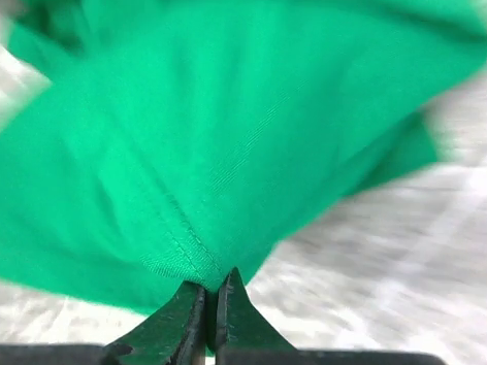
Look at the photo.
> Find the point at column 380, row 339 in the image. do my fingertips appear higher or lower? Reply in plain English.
In the image, the fingertips appear higher than the point at column 380, row 339.
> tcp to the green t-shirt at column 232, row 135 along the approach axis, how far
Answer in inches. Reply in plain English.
Projected onto the approach axis, the distance from the fingertips to the green t-shirt at column 232, row 135 comes to 3.0 inches.
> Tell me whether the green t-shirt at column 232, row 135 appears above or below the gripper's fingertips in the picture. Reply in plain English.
In the picture, the green t-shirt at column 232, row 135 is above the gripper's fingertips.
